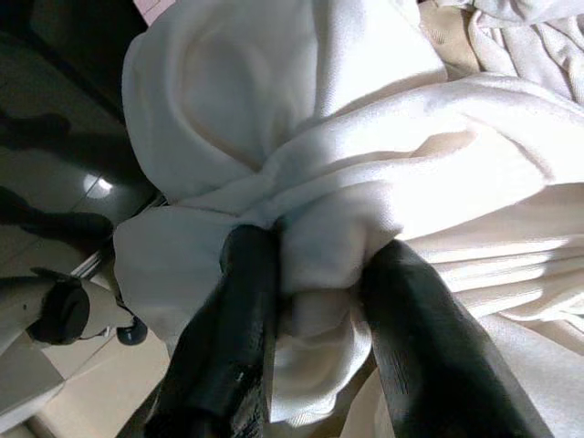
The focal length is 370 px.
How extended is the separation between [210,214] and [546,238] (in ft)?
0.327

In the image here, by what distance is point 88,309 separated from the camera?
21.01 inches

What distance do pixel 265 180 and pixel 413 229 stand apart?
0.039m

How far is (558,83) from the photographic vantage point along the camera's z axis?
0.144 m

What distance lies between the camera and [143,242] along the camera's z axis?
4.97 inches

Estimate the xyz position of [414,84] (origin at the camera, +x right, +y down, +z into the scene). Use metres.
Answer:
(0.033, -0.034, 0.098)

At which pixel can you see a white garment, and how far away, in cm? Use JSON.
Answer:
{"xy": [364, 183], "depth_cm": 8.2}

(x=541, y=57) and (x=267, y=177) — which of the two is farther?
(x=541, y=57)

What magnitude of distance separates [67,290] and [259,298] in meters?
0.521

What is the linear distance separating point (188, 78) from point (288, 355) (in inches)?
3.35

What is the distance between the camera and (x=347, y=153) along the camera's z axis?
0.275ft

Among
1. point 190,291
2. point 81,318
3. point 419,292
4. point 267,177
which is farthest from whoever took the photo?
point 81,318

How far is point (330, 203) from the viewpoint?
82 mm

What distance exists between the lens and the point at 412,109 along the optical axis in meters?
0.088

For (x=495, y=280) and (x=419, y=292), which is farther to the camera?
(x=495, y=280)

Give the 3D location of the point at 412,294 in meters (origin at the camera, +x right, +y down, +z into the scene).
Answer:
(0.023, 0.015, 0.068)

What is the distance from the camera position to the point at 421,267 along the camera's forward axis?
2.95 inches

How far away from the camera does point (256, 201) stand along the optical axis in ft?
0.321
